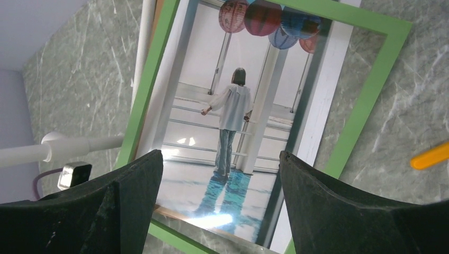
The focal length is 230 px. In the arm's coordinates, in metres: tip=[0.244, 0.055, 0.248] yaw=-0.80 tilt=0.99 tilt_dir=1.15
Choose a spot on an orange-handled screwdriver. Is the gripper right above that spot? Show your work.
Orange-handled screwdriver: pixel (435, 155)
Spot straight below the gripper: (300, 140)
Error right in the picture ≈ 0.160 m
Error up in the picture ≈ -0.015 m
Picture right, in the arm's axes = (cos(yaw), sin(yaw)) = (cos(-0.80), sin(-0.80)) = (0.697, -0.717)
Picture up, in the arm's axes = (-sin(yaw), cos(yaw)) = (0.717, 0.697)
Move = error right · picture right + error up · picture up = 0.160 · (0.697, -0.717) + (-0.015) · (0.717, 0.697) = (0.101, -0.125) m
Target = tip + move = (0.244, 0.055) + (0.101, -0.125) = (0.345, -0.070) m
Distance to move = √(0.101² + (-0.125)²) = 0.161 m
Lined up (within 0.02 m)? 0.161 ≥ 0.02, so no
